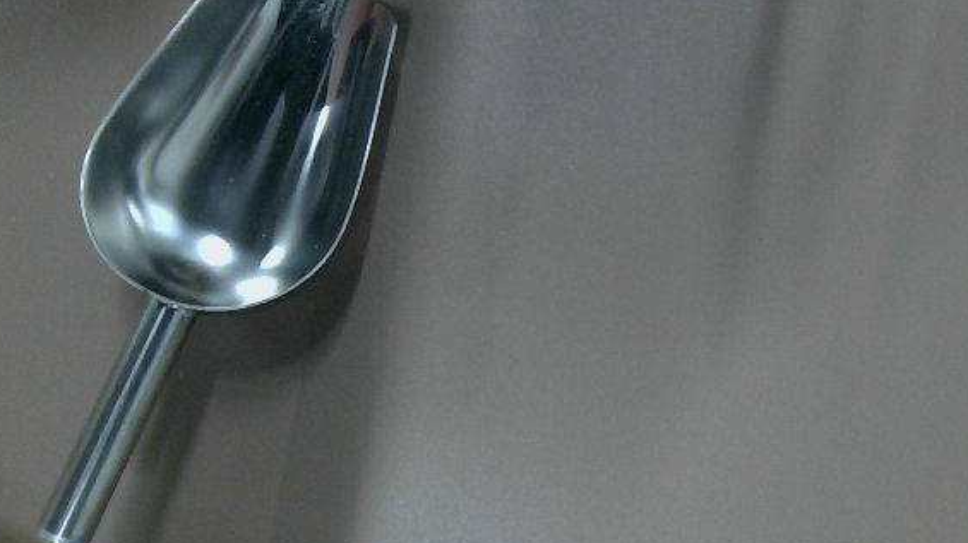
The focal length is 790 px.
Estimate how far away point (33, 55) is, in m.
0.33
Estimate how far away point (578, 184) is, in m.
0.34
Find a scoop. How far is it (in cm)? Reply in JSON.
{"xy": [233, 124], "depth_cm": 30.2}
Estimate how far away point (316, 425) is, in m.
0.34
